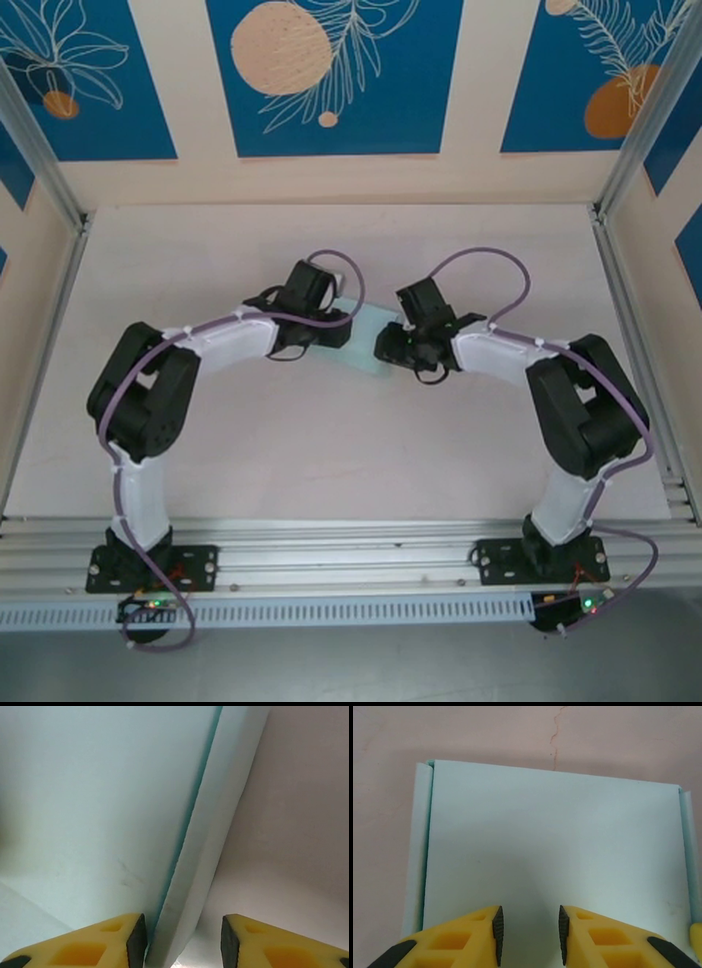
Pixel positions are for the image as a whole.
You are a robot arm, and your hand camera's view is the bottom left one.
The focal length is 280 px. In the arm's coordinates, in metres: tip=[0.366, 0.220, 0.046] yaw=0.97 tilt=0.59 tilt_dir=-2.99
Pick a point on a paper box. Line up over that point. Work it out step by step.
Paper box: at (80, 761)
Spot straight below the gripper: (183, 926)
Gap right in the image ≈ -0.036 m
Gap up in the image ≈ 0.056 m
Image right, in the arm's axes = (cos(yaw), sin(yaw)) = (cos(0.97), sin(0.97)) = (0.565, 0.825)
Image up, in the arm's axes = (-sin(yaw), cos(yaw)) = (-0.825, 0.565)
Move = gap right × image right + gap up × image up = -0.036 × (0.565, 0.825) + 0.056 × (-0.825, 0.565) = (-0.067, 0.002) m
Target = tip + move = (0.366, 0.220) + (-0.067, 0.002) = (0.299, 0.222) m
Length of the move = √((-0.067)² + 0.002²) = 0.067 m
Lined up to begin with (within 0.02 m)? 0.067 ≥ 0.02, so no
